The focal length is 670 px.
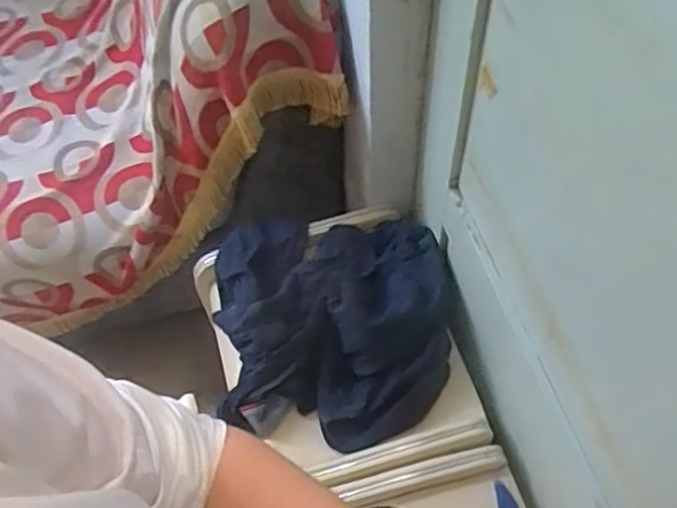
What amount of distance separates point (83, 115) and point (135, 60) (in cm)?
15.8

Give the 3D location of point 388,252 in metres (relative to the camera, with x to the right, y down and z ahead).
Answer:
(0.081, 0.002, 1.095)

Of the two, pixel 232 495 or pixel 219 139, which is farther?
pixel 219 139

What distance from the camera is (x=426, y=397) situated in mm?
985

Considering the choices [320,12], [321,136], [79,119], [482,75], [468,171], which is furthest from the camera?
[79,119]

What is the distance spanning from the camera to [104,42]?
1509 mm

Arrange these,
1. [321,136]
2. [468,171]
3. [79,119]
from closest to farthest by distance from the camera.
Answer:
[468,171]
[321,136]
[79,119]

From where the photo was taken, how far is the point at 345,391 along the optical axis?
38.94 inches

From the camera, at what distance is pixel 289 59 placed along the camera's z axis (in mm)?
1062

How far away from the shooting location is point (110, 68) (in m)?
1.442

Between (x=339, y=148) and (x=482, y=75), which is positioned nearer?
(x=482, y=75)

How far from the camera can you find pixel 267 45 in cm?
104.6

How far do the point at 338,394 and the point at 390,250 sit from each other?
0.257m

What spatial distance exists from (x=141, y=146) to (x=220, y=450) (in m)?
1.097

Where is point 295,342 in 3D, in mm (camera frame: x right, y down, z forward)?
(-66, 136, 992)

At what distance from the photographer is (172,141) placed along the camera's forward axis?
116.7 cm

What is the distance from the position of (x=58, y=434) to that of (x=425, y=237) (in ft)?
3.092

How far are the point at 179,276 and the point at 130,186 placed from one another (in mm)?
246

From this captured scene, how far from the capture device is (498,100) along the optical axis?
81.0 cm

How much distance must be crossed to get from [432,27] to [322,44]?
0.194 metres

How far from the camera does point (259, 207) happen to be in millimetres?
1327

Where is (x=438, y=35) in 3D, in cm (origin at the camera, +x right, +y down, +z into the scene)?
(13.0, -28.1, 91.2)

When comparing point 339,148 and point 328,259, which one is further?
point 339,148
